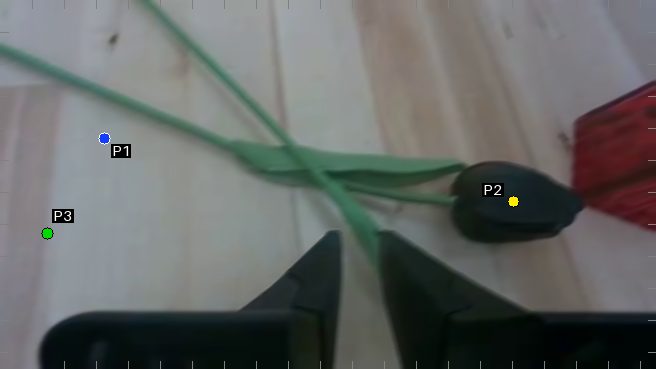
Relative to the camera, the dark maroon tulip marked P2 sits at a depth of twelve centimetres.
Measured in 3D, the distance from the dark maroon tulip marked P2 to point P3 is seventeen centimetres.
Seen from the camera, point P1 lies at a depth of fourteen centimetres.
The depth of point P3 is twelve centimetres.
